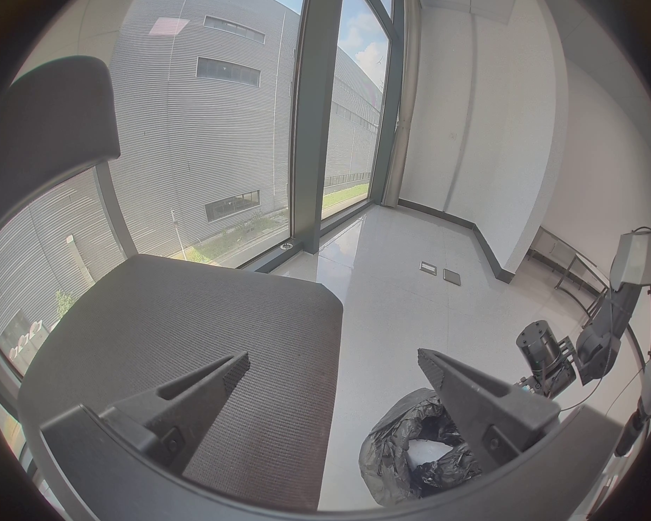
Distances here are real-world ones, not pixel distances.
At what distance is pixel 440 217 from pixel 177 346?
101.15 inches

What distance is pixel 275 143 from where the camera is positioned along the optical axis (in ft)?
2.457

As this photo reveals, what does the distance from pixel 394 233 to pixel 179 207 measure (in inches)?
55.87

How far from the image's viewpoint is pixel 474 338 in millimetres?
625

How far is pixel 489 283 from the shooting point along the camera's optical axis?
97.6 centimetres

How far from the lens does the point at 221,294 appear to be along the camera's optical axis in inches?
7.14

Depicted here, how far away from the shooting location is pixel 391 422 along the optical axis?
24.4 cm

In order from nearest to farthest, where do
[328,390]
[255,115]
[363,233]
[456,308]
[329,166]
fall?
1. [328,390]
2. [255,115]
3. [456,308]
4. [329,166]
5. [363,233]

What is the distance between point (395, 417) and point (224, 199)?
839 mm

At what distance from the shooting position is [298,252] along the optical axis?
108.0 cm

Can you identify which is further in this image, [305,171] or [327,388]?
[305,171]

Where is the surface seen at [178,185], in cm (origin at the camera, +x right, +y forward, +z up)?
(-47.6, 46.4, 24.3)

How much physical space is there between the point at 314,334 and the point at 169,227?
0.630 meters

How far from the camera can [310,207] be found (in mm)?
941

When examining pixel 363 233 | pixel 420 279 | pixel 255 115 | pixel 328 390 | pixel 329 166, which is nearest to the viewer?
pixel 328 390

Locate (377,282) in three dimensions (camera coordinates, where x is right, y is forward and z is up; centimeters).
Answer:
(26.6, 91.5, -11.1)

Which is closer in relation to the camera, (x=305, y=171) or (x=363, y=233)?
(x=305, y=171)

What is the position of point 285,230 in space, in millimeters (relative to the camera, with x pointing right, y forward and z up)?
(-233, 1047, 174)

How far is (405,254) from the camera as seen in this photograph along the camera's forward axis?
46.59 inches

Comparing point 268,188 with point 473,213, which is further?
point 473,213

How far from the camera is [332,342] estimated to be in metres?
0.157

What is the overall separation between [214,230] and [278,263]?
1.218 feet

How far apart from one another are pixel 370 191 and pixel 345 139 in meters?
0.983
